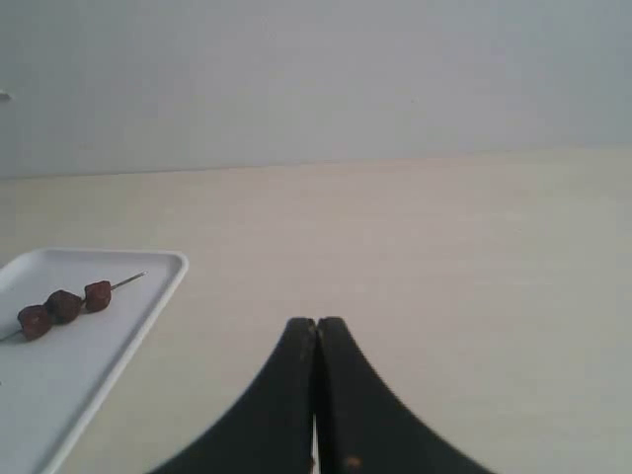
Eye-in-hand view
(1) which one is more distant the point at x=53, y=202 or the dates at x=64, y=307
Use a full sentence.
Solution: Looking at the point at x=53, y=202 and the dates at x=64, y=307, the one further back is the point at x=53, y=202.
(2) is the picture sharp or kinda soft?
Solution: a bit soft and grainy
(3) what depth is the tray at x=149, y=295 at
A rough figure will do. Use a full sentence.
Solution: From the lens, the tray at x=149, y=295 is about 452 mm away.
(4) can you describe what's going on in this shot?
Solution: a pale wooden-looking tabletop fills most of the view, with a plain light wall behind it. on the left there's a whitish tray holding a thin stick with three dark reddish-brown round pieces on it. dark gripper fingers poke in from the bottom, with a bit of something reddish just visible at their tip.
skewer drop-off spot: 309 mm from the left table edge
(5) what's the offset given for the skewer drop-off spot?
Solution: 309 mm
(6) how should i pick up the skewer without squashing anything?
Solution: grip the bare stick end gently
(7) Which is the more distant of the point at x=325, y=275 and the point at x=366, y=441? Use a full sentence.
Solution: Between the point at x=325, y=275 and the point at x=366, y=441, the object deeper in the scene is the point at x=325, y=275.
